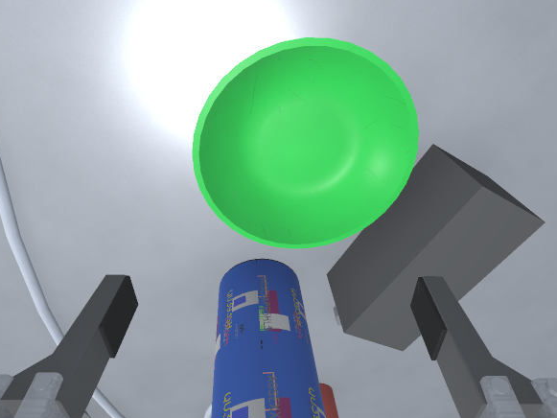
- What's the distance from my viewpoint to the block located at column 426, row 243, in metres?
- I'd say 0.172 m.
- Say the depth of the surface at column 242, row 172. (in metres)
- Its depth is about 0.185 m.
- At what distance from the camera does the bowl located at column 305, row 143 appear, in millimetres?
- It's 183 mm away.
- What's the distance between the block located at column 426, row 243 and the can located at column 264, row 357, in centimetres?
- Around 9.4 cm, point to point.
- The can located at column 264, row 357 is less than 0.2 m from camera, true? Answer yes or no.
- yes
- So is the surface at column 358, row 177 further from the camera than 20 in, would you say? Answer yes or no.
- no
